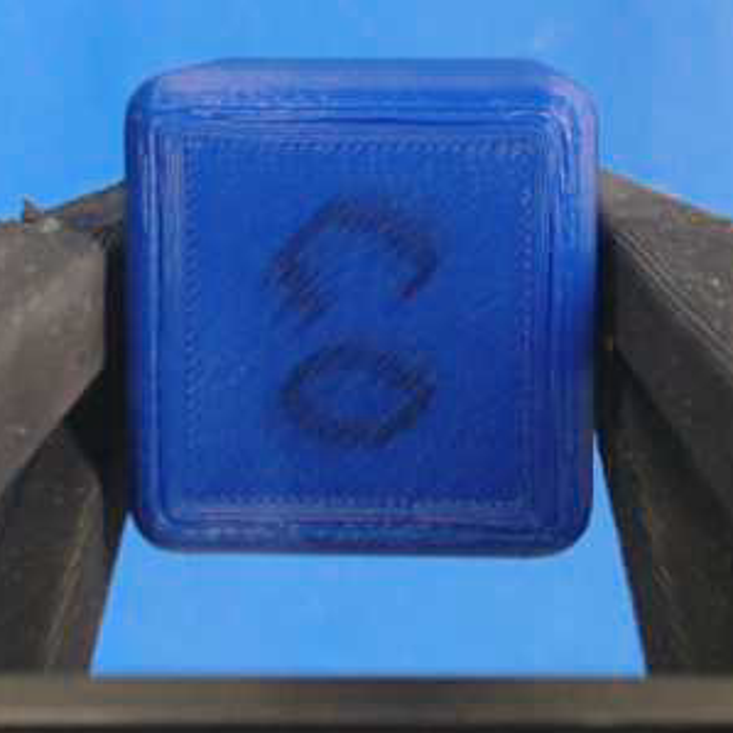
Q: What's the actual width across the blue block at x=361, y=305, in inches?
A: 1.5 in wide.
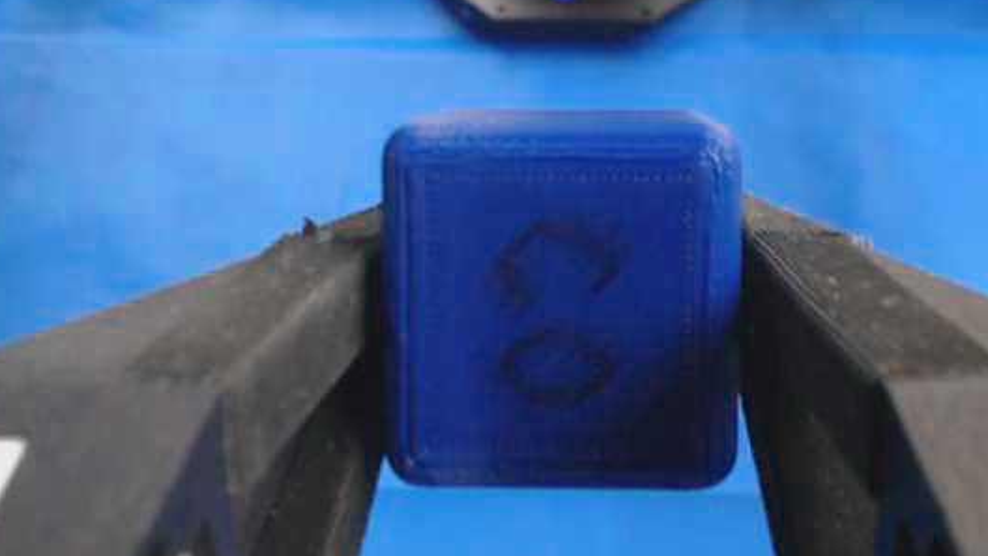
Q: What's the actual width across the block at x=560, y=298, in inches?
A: 1.5 in wide.
